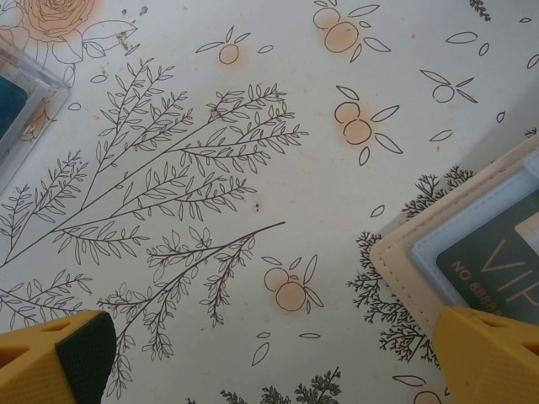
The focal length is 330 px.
> If the card holder near [421, 253] were knocked straight sideways toward the farther of the photo's left and right edges, which edge would it head for, right or left?
left
> To hide the VIP card near [497, 262], which half of the photo should you cover, the left or right?
right
> Which side edge of the image, left or right, would the card holder near [421, 253] reach first if pushed sideways along the shortest route out?
right
